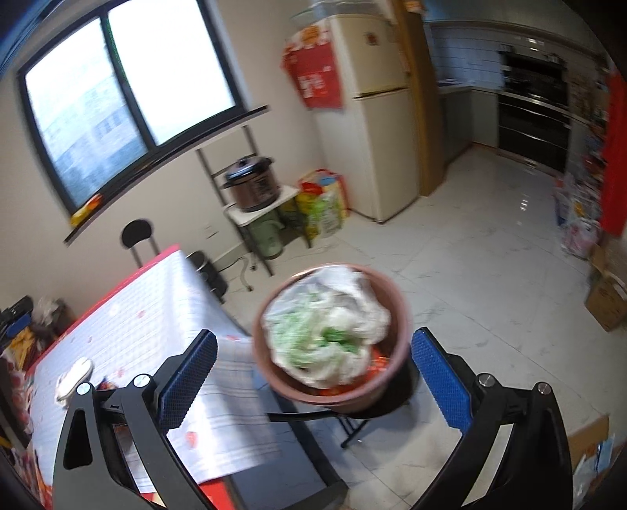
> the cooker broader than 10 centimeters
yes
> Compare the depth of the black chair and the pink-brown bin; which is closer to the camera?
the pink-brown bin
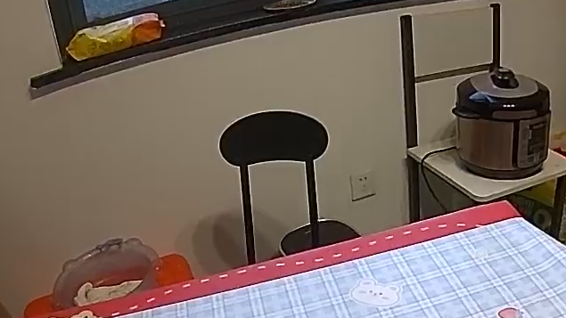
> the rice cooker broader than 20 centimeters
yes
> Compare the depth of the rice cooker and the black stool; which is closer to the camera?
the black stool
